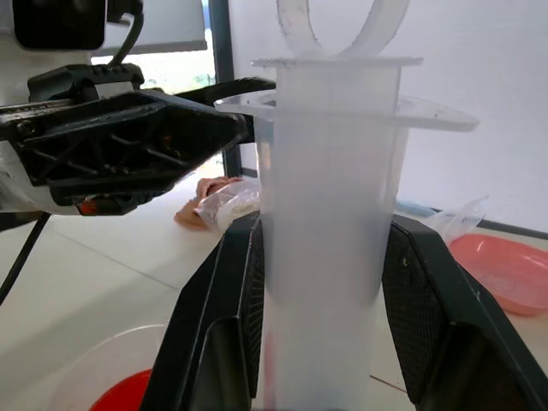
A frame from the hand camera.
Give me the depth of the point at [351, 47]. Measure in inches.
Approximately 2.8 in
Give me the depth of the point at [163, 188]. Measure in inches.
Approximately 4.4 in
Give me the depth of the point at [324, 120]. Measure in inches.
Approximately 2.9 in
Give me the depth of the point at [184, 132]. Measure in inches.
Approximately 4.1 in
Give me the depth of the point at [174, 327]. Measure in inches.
Approximately 2.4 in
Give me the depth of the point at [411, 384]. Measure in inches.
Approximately 2.7 in
